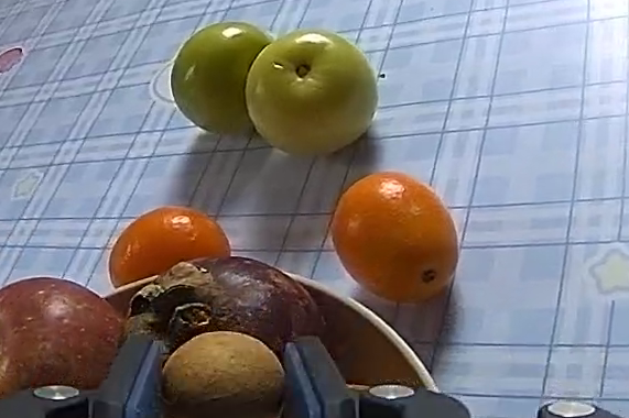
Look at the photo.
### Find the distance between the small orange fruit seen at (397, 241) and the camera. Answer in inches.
Approximately 9.1 inches

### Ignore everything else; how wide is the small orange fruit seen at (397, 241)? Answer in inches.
Approximately 1.4 inches

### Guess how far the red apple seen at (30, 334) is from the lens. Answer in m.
Approximately 0.228 metres

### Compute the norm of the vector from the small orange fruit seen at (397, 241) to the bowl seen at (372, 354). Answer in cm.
Approximately 3.6 centimetres

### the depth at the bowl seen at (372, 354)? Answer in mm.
Approximately 211 millimetres

